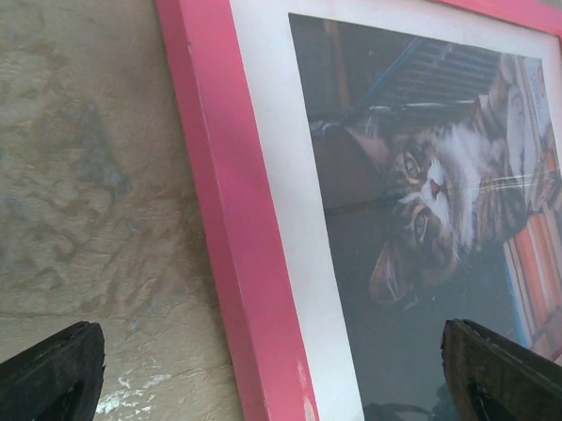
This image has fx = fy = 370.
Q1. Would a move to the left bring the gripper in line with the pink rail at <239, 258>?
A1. Yes.

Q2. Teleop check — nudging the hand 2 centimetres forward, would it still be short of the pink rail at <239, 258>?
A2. Yes.

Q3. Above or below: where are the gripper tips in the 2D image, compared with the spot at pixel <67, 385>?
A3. Above.

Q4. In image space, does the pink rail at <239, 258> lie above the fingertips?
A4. Yes.

